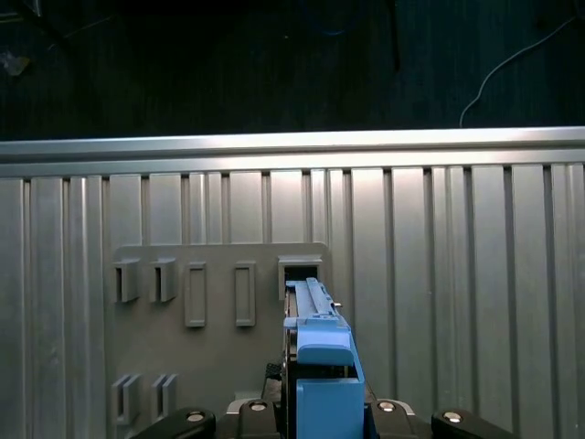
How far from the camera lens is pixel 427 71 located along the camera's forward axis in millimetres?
1179

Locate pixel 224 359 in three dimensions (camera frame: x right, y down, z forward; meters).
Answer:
(-0.066, 0.130, 0.345)

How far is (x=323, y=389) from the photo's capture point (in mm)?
109

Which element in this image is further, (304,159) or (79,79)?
(79,79)

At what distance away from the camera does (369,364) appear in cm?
35.1

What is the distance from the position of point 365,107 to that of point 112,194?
0.983 m

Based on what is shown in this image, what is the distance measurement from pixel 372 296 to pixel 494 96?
1.125m

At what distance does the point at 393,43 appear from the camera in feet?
3.876

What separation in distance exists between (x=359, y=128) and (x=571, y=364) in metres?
0.941

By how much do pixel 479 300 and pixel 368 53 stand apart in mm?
1045

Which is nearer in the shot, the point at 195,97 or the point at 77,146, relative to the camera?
the point at 77,146

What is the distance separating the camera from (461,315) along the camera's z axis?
0.352 m

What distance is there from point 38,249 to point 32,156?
0.092 metres

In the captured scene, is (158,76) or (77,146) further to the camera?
(158,76)

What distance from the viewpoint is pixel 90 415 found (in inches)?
13.86

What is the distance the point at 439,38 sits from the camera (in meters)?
1.182

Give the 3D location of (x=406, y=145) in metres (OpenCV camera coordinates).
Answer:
(0.111, -0.077, 0.355)

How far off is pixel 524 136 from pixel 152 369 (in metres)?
0.428

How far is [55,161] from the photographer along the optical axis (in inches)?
14.04

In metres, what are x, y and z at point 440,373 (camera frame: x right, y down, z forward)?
(0.144, 0.146, 0.351)

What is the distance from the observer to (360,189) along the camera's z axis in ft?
1.166
